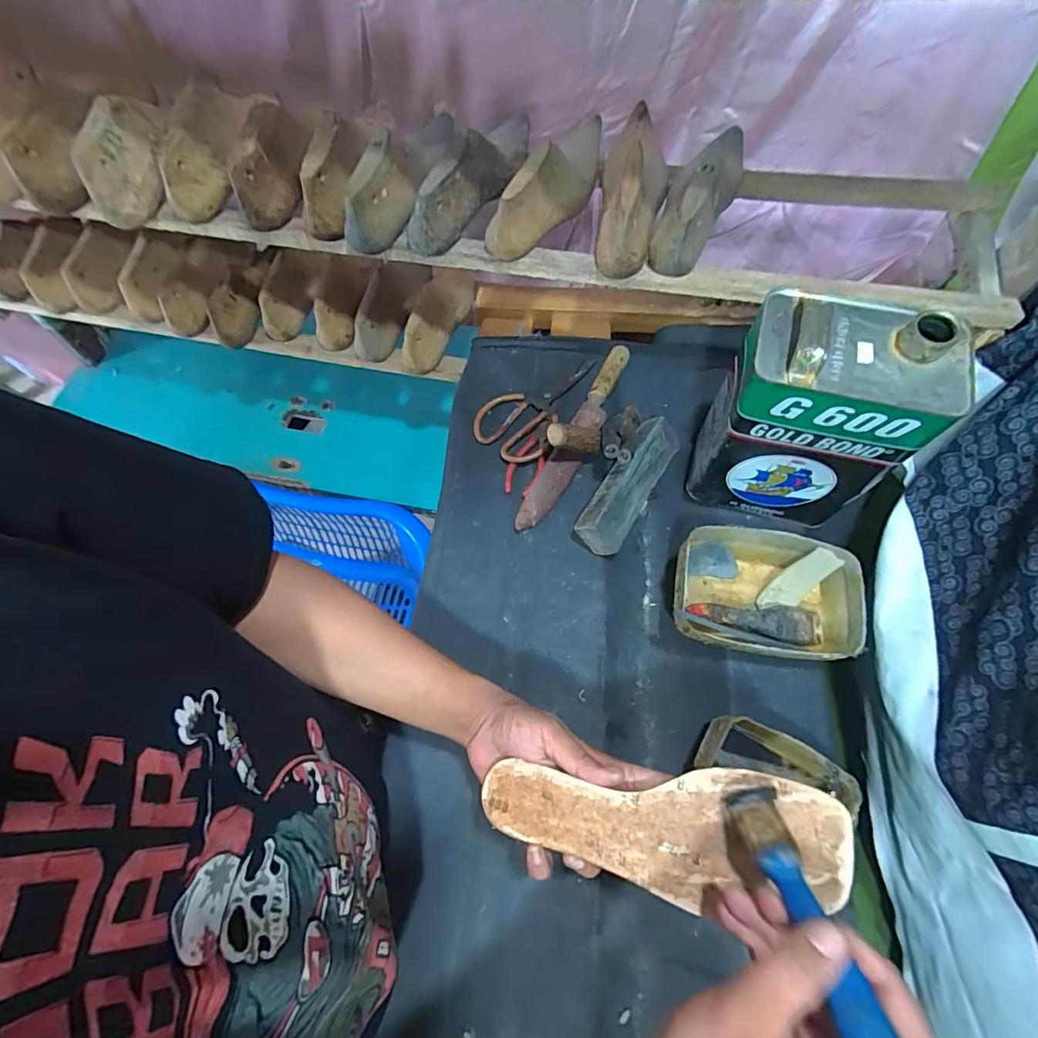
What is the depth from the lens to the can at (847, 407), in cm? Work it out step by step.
Opposite edges: (710, 407), (971, 407)
Actual span across the view ≈ 27.1 cm
Span in the image = 971 - 710 = 261 px
Focal length ≈ 500 px
Depth = focal length · actual span / span in the image = 500 · 27.1 / 261 = 51.9 cm
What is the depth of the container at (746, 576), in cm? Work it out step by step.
Opposite edges: (673, 581), (866, 604)
Actual span across the view ≈ 21.2 cm
Span in the image = √((866 - 673)² + (604 - 581)²) = 194 px
Depth = focal length · actual span / span in the image = 500 · 21.2 / 194 = 54.6 cm
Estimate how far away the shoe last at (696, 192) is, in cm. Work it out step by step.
Opposite edges: (739, 126), (655, 272)
Actual span across the view ≈ 18.3 cm
Span in the image = √((739 - 655)² + (272 - 126)²) = 168 px
Depth = focal length · actual span / span in the image = 500 · 18.3 / 168 = 54.5 cm
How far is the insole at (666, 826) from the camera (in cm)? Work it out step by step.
Opposite edges: (485, 817), (853, 833)
Actual span across the view ≈ 25.3 cm
Span in the image = √((853 - 485)² + (833 - 817)²) = 368 px
Depth = focal length · actual span / span in the image = 500 · 25.3 / 368 = 34.4 cm
